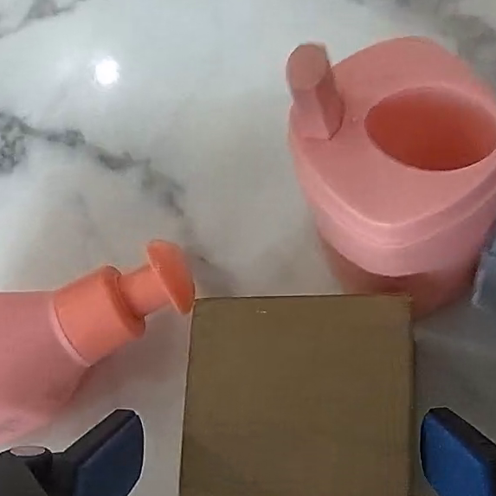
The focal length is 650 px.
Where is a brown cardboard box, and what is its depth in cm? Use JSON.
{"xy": [300, 387], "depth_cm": 15.5}
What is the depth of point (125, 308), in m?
0.19
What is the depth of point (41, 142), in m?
0.26
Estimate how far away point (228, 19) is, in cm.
26.0
